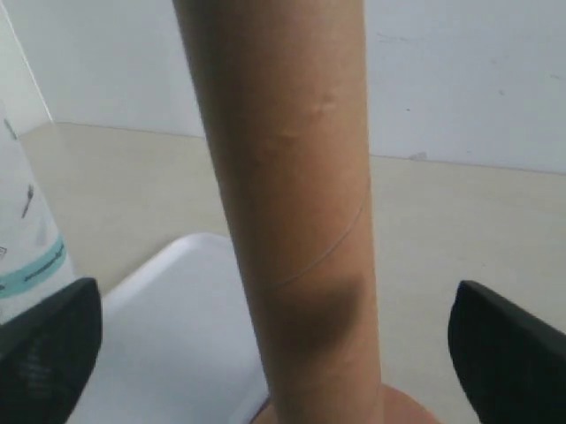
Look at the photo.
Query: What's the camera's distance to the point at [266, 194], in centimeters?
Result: 11.9 centimeters
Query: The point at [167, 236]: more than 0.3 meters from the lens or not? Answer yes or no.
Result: yes
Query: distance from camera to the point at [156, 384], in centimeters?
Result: 32.3 centimeters
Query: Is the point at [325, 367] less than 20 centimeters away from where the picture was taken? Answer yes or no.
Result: yes
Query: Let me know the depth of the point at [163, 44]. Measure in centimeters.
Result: 66.3 centimeters
